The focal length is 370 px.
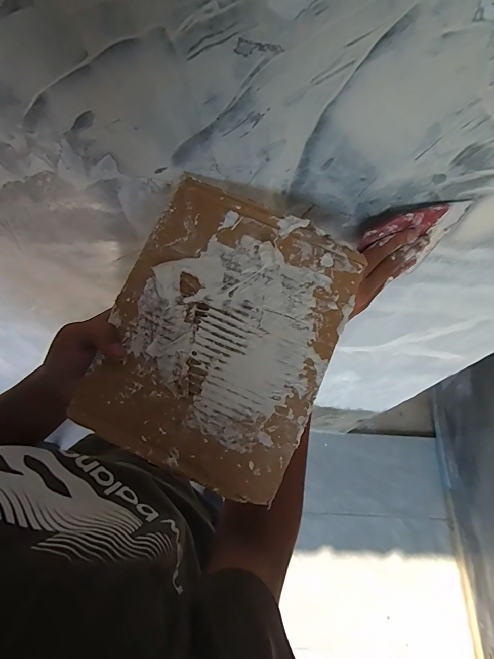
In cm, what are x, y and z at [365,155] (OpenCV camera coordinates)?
(10.4, -15.3, 32.5)

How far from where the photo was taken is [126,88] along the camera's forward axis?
0.28 meters

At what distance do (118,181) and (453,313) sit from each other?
0.50 metres

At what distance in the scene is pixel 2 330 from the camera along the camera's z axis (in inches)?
27.64

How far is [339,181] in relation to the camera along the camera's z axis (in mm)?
351

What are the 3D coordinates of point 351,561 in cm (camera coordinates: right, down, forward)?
(37.2, 82.4, 131.1)

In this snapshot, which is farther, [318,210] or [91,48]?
[318,210]

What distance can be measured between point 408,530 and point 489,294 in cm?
116.9

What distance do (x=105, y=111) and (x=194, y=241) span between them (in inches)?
4.85

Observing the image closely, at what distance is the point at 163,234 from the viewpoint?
33.7 centimetres

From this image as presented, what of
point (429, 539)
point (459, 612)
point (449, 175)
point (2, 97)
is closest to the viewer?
point (2, 97)

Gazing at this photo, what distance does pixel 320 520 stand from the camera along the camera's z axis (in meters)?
1.37

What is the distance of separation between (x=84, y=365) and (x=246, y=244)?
0.582 feet

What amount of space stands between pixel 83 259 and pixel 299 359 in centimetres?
33.5

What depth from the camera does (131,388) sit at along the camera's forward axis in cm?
31.5

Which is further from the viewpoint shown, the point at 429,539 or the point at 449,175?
the point at 429,539

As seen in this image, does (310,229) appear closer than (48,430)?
Yes

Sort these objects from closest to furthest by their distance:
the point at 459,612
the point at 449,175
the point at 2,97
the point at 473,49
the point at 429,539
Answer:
1. the point at 473,49
2. the point at 2,97
3. the point at 449,175
4. the point at 459,612
5. the point at 429,539

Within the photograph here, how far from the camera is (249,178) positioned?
354mm

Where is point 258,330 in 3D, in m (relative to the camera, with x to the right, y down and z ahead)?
(0.010, 0.001, 0.315)

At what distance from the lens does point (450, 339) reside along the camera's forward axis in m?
0.64

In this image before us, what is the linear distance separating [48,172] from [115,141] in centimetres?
8.7

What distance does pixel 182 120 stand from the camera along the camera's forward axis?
1.000 ft
